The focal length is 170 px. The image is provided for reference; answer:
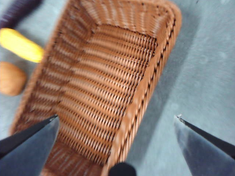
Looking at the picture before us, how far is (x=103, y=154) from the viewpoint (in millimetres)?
263

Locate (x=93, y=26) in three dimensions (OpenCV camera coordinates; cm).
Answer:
(-4.5, -11.3, 30.9)

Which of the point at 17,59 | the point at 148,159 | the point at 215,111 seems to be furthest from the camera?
the point at 17,59

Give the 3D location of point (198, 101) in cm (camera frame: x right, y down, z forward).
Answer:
(11.9, 2.0, 24.5)

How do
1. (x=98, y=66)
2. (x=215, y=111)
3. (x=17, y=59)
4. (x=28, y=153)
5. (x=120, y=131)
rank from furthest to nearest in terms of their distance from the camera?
(x=17, y=59)
(x=98, y=66)
(x=215, y=111)
(x=120, y=131)
(x=28, y=153)

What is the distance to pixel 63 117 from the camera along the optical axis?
0.30 metres

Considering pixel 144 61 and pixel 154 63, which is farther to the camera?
pixel 144 61

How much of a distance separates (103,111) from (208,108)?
15.8cm

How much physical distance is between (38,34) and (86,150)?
0.27 meters

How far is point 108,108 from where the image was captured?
275 millimetres

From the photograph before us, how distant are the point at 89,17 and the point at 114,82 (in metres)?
0.13

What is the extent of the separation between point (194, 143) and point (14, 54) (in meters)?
0.41

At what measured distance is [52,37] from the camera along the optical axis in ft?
0.89

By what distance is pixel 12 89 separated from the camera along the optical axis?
32.1cm

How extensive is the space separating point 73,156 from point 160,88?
176mm

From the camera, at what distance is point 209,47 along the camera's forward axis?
0.825 ft

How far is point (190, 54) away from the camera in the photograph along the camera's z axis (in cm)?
26.0

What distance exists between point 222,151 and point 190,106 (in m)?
0.18

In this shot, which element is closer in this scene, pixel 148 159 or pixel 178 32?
pixel 178 32

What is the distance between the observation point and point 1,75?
316 millimetres

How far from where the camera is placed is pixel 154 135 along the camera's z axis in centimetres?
25.9

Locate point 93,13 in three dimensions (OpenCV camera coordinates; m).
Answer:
(-0.041, -0.131, 0.294)

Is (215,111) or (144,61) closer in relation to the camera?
(215,111)
